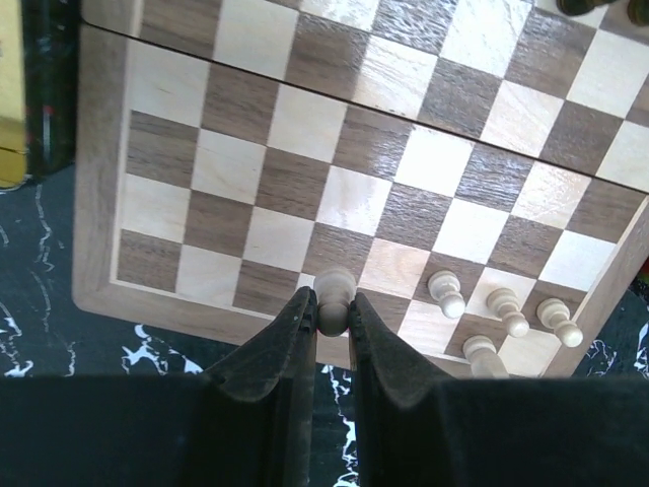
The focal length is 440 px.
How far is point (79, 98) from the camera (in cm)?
19.0
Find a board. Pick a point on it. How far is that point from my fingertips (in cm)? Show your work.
Where the fingertips would meet: pixel (332, 300), depth ≈ 14.9 cm
Board: pixel (256, 183), depth ≈ 20.7 cm
Ahead = object depth - fingertip depth = 20.7 - 14.9 = 5.8 cm
Right of the fingertips ≈ -3.7 cm
Down from the fingertips ≈ -4.8 cm
Straight-line distance = sqrt(ahead^2 + right^2 + down^2) = sqrt(5.8^2 + (-3.7)^2 + (-4.8)^2) = 8.4 cm
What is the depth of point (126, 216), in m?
0.213
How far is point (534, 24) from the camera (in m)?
0.181
